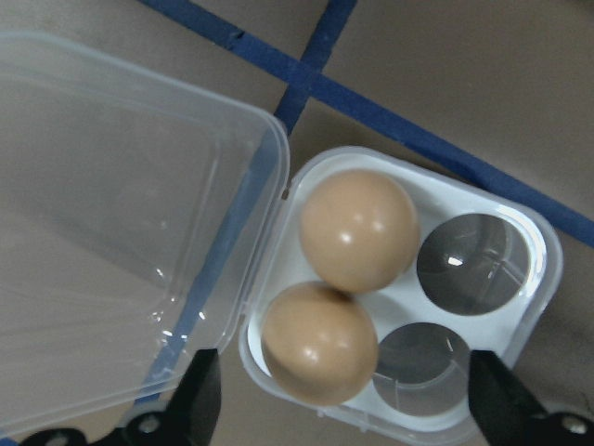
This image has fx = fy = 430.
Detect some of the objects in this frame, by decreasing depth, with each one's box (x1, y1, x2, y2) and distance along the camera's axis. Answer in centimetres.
clear plastic egg container: [239, 147, 562, 445], 17.7 cm
brown egg: [262, 282, 379, 405], 14.3 cm
brown egg: [300, 170, 420, 293], 13.5 cm

